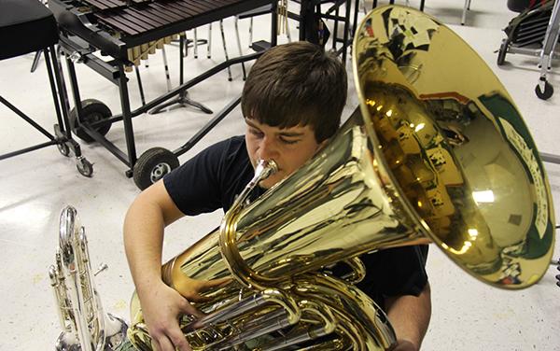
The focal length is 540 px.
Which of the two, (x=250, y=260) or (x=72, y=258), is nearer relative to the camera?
(x=250, y=260)

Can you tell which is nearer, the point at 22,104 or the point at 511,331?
the point at 511,331

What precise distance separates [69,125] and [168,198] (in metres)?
1.56

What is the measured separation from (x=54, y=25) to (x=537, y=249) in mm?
1997

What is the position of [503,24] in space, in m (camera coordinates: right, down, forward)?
(1.86, -1.26, 4.47)

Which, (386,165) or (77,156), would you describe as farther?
(77,156)

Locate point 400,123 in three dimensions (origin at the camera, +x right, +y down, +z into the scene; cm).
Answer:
(19, -8, 83)

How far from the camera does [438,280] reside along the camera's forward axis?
2025 mm

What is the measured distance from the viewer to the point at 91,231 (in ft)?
7.22

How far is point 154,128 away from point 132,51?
56 cm

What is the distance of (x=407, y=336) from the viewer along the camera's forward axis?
974mm

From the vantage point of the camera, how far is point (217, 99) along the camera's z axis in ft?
10.6

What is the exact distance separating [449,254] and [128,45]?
1.69 meters

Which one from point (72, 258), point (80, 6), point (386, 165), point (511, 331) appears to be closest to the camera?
point (386, 165)

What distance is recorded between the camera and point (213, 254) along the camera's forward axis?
904 millimetres

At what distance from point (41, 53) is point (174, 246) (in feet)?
7.08

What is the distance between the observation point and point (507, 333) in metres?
1.82

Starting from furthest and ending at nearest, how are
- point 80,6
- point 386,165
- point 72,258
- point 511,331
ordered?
1. point 80,6
2. point 511,331
3. point 72,258
4. point 386,165

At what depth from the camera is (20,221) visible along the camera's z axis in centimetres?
222

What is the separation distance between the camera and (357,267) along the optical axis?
0.89m

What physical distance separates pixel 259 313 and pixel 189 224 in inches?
54.6

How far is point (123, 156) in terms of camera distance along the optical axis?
247cm

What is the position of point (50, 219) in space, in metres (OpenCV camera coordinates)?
(-0.96, 0.19, 2.24)
